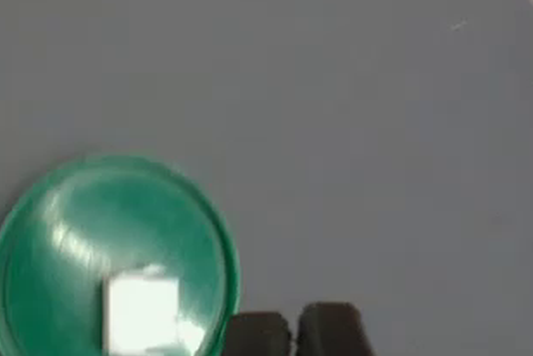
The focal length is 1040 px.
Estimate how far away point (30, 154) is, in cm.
37.9
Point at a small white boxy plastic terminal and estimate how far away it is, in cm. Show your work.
Location: (142, 298)
Endpoints: (104, 315), (178, 315)
Span in the image = 178 − 104 = 74 px
True span ≈ 2.7 cm
Distance = focal length × true span ÷ span in the image = 1040 × 2.7 ÷ 74 = 37.9 cm
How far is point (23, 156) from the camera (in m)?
0.379
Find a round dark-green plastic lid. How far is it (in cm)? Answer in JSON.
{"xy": [104, 216], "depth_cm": 38.0}
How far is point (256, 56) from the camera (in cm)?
41.6
